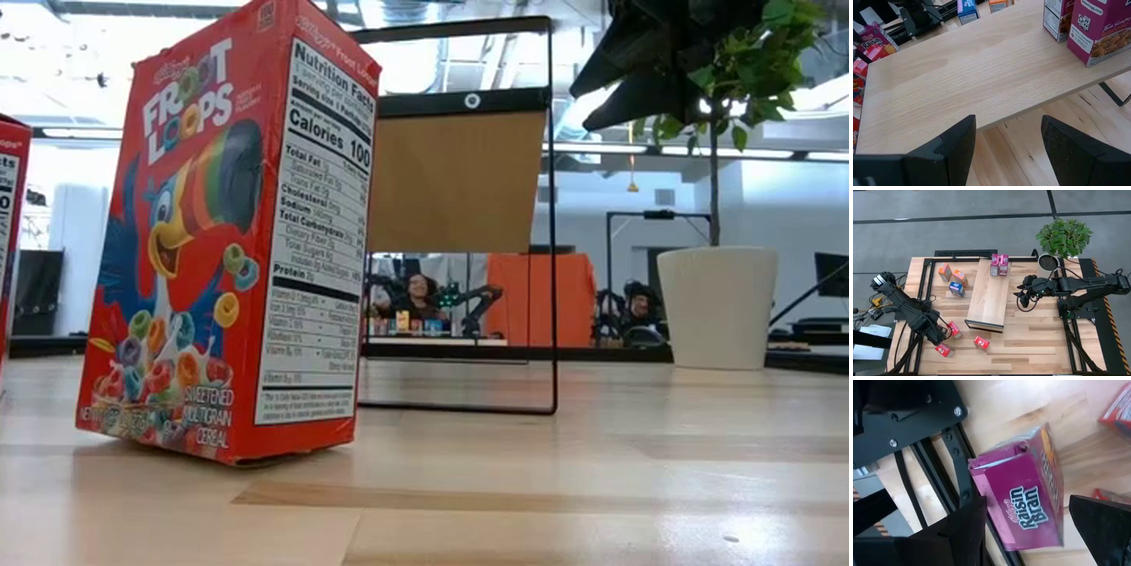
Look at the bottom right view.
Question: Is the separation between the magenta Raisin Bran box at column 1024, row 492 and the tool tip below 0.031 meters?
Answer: Yep

